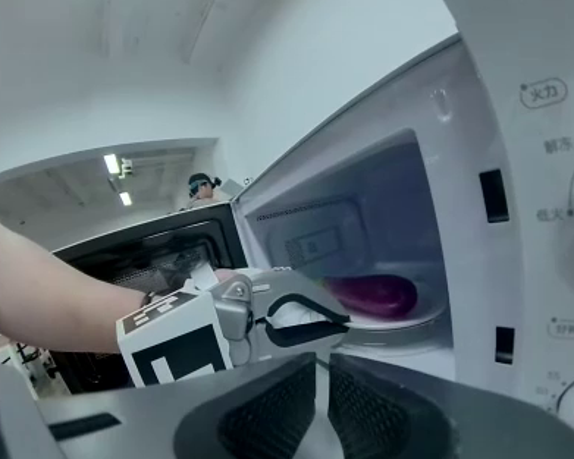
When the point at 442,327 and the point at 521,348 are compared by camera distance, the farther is the point at 442,327.
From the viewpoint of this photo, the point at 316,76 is 1.42 metres away.
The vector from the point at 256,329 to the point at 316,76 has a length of 1.72 metres.
